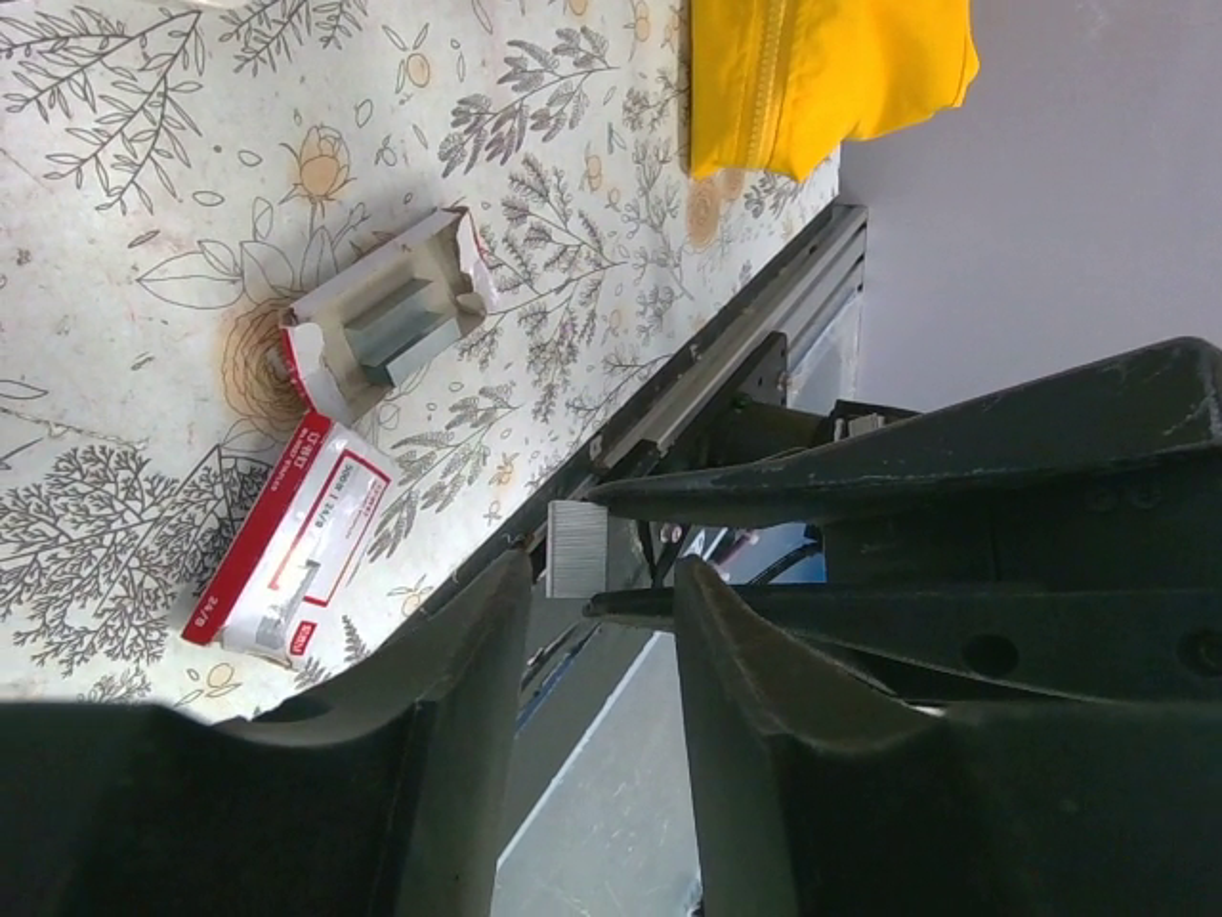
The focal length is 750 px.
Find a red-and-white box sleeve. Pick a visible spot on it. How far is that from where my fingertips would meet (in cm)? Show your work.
Where the fingertips would meet: pixel (596, 561), depth ≈ 14.9 cm
Red-and-white box sleeve: pixel (294, 553), depth ≈ 20.3 cm
Ahead = object depth − fingertip depth = 20.3 − 14.9 = 5.4 cm
Right of the fingertips ≈ -8.4 cm
Down from the fingertips ≈ 0.5 cm
Straight-line distance = √(ahead² + right² + down²) = √(5.4² + (-8.4)² + 0.5²) = 10.0 cm
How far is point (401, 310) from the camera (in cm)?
23.0
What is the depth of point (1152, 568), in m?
0.142
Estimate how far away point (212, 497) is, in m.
0.198
